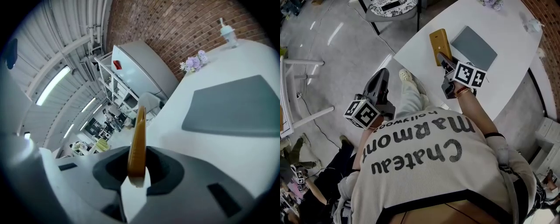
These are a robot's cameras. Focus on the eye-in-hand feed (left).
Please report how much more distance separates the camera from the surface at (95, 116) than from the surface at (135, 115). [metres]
~2.03 m.
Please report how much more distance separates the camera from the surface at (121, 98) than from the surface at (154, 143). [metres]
~1.94 m.
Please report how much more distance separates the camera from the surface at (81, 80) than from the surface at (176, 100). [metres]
~1.81 m.
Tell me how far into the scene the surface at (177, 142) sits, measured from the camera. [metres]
~0.14 m.
